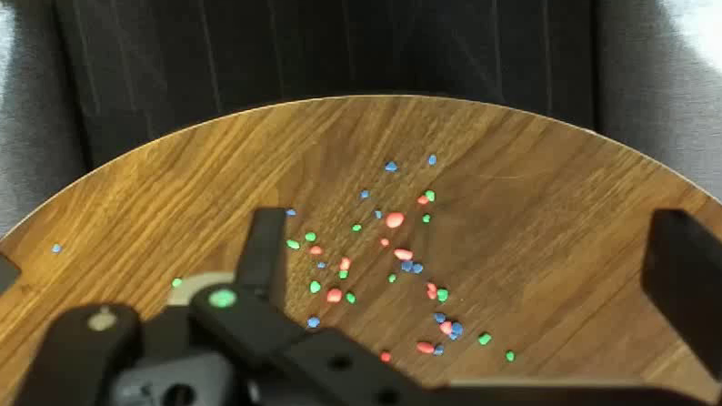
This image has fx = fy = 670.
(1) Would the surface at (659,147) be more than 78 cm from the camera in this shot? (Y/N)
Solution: Y
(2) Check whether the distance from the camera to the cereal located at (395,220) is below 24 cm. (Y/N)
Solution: N
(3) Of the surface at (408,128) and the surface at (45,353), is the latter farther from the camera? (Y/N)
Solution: N
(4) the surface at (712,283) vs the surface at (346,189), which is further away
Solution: the surface at (346,189)
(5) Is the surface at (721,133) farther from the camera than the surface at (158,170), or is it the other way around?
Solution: the surface at (721,133)
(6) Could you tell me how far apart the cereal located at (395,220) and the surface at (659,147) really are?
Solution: 86.0 cm
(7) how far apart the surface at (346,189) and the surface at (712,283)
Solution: 31.3 cm
